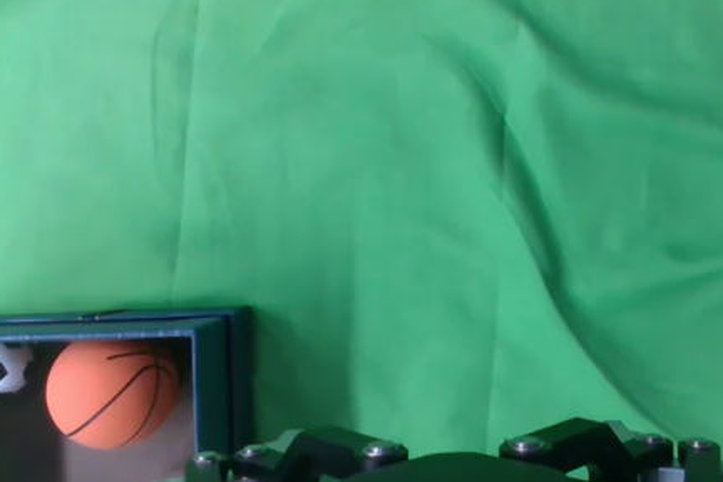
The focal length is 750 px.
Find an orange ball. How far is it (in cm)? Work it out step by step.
Location: (114, 377)
Opposite edges: (112, 342), (112, 449)
Size in the image = 449 - 342 = 107 px
True size ~ 4.9 cm
Distance = focal length * true size / size in the image = 750 * 4.9 / 107 = 34.3 cm
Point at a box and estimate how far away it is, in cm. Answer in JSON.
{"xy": [14, 476], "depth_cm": 41.5}
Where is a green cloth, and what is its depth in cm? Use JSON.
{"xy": [571, 164], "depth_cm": 42.5}
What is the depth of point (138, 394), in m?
0.360
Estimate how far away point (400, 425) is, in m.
0.423
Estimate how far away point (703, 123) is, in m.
0.427
